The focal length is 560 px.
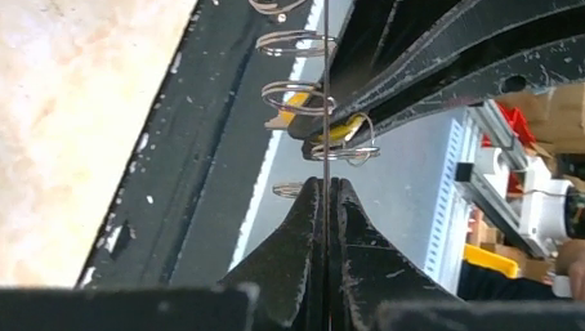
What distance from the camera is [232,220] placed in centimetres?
45.1

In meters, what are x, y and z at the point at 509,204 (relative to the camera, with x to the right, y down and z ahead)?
(0.393, 0.069, 0.992)

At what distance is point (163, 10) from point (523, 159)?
784mm

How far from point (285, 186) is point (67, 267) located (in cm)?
18.5

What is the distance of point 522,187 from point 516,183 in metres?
0.013

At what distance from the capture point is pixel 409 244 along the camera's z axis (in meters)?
0.698

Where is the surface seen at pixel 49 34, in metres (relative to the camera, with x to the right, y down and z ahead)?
(-0.143, -0.078, 0.332)

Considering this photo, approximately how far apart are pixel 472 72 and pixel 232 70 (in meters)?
0.283

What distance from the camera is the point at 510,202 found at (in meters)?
0.997

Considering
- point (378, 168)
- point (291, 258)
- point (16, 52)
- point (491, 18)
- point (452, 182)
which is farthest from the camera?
point (452, 182)

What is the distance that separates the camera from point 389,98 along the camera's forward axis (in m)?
0.195

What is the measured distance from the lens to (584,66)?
181mm

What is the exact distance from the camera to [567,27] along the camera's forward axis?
6.94 inches

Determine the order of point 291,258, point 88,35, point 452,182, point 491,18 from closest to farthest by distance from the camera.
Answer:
point 291,258 → point 491,18 → point 88,35 → point 452,182

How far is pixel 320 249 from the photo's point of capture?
0.097 m

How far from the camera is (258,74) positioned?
46.8cm

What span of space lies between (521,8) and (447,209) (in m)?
0.640

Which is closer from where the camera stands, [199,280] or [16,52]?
[16,52]

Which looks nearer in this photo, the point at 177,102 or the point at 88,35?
the point at 88,35

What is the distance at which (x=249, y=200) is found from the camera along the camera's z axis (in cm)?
46.5

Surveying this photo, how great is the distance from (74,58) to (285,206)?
230mm

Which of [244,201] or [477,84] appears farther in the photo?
[244,201]

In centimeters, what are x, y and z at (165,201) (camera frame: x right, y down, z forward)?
(-8.9, 2.5, 40.3)
